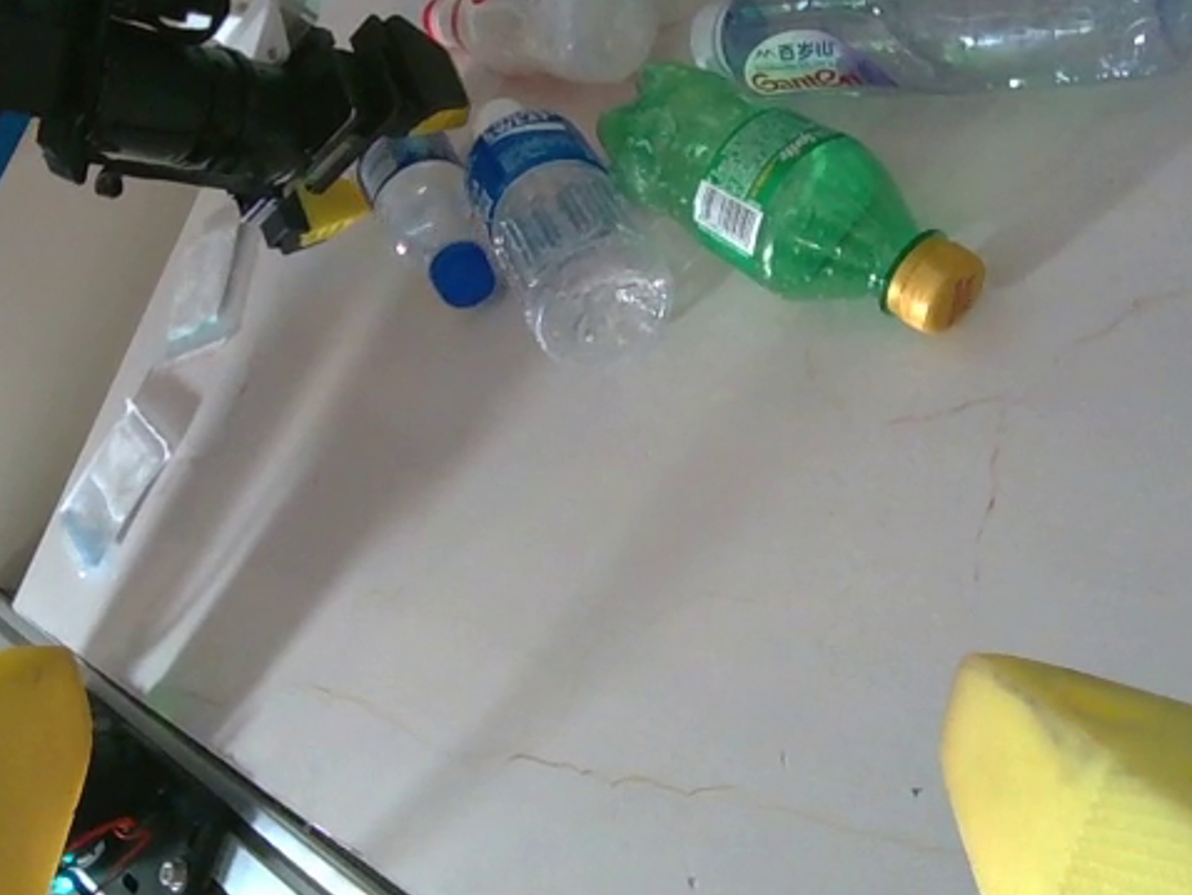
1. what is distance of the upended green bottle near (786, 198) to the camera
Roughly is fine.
0.34 m
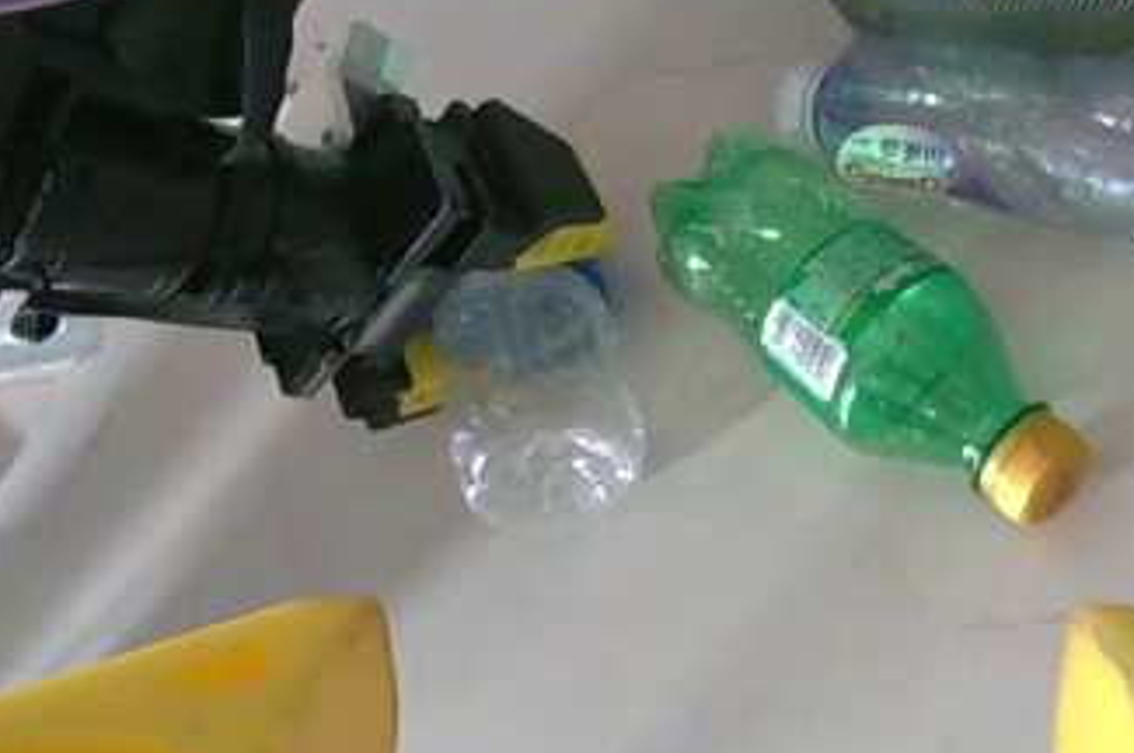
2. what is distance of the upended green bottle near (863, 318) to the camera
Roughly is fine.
0.40 m
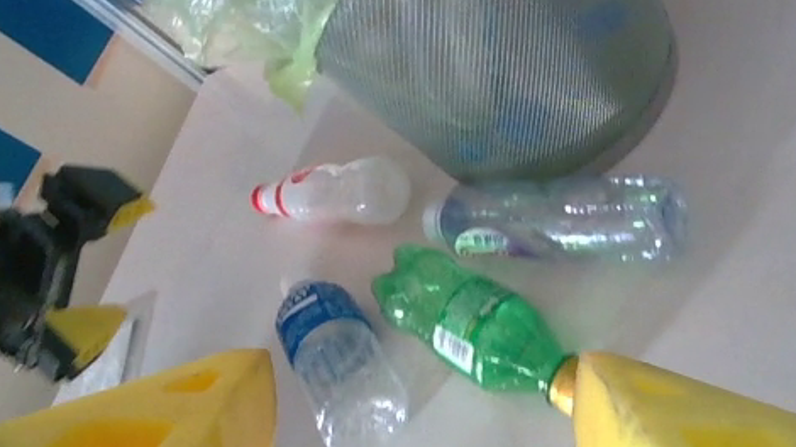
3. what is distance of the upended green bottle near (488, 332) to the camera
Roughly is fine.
0.39 m
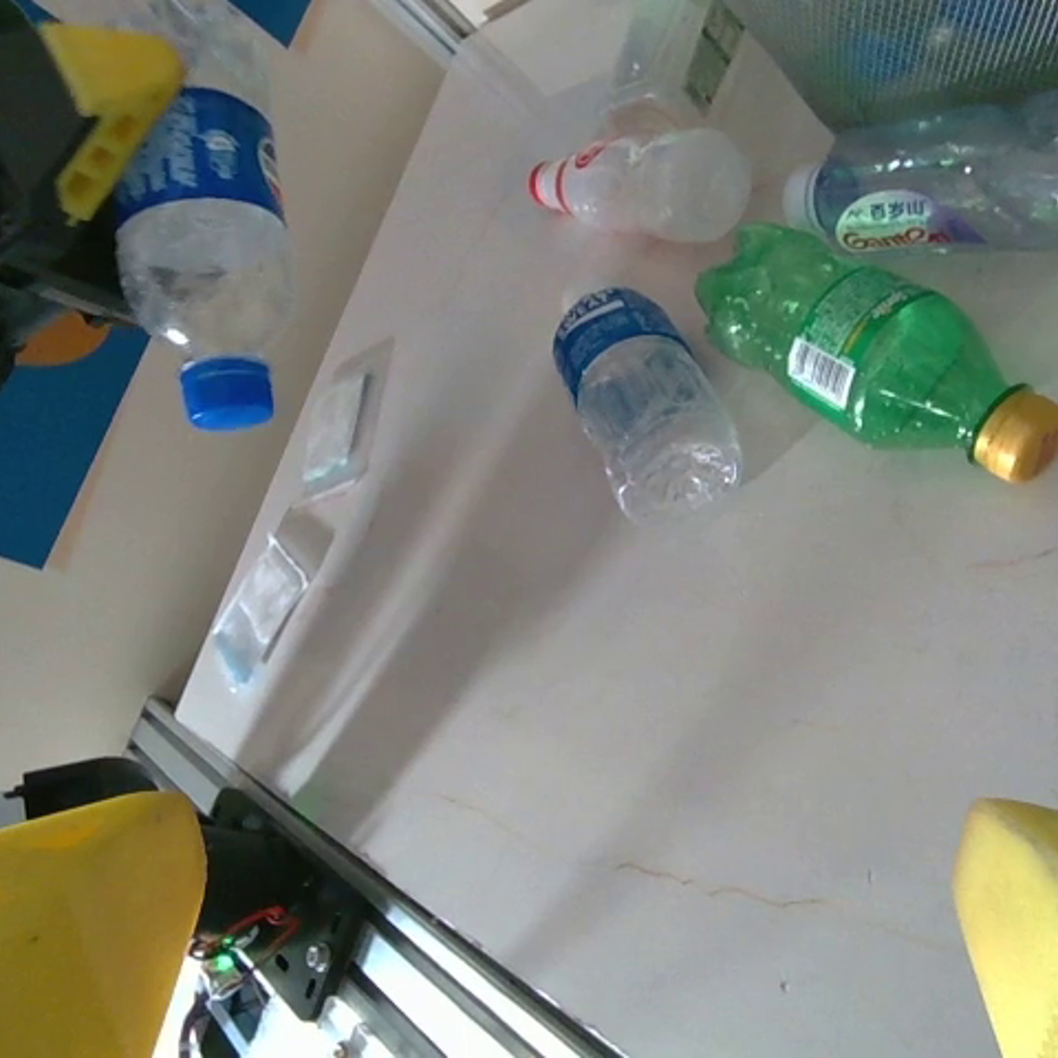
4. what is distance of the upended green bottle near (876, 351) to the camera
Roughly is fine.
0.31 m
